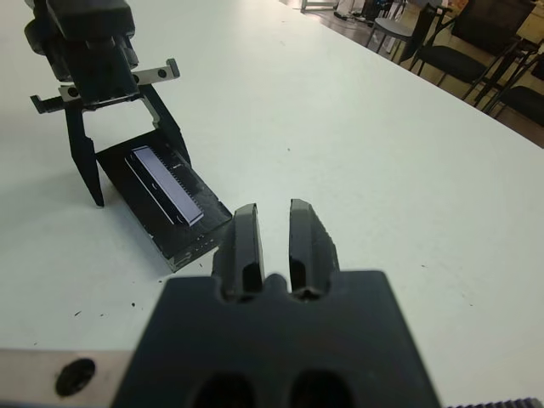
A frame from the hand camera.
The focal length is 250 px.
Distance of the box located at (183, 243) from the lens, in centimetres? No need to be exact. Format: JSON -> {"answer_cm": 17}
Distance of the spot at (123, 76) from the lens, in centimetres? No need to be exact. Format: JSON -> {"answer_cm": 16}
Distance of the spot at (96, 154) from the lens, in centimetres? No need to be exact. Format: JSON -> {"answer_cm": 20}
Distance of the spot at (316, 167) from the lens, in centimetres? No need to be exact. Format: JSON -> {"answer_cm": 26}
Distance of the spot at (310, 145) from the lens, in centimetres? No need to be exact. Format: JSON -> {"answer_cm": 28}
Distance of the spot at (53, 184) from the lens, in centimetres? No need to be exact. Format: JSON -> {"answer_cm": 20}
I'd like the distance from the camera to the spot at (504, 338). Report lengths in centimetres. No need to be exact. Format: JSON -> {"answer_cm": 18}
